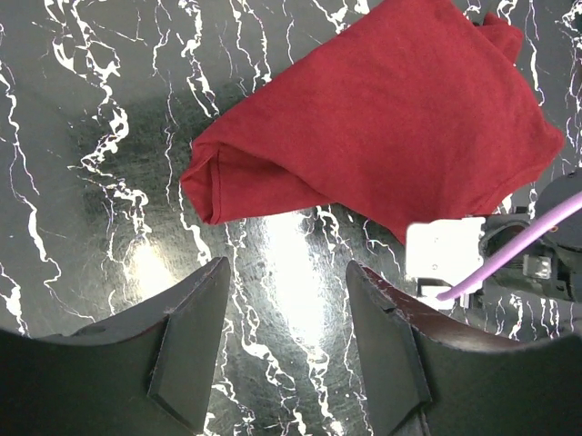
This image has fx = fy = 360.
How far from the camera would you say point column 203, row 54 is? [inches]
Roughly 13.9 inches.

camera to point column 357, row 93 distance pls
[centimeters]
Roughly 37.6 centimeters.

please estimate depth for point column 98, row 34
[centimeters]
Roughly 32.9 centimeters.

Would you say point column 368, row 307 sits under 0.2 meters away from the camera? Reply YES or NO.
YES.

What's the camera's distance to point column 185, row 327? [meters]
Roughly 0.091 meters.

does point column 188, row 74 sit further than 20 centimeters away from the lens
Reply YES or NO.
YES.

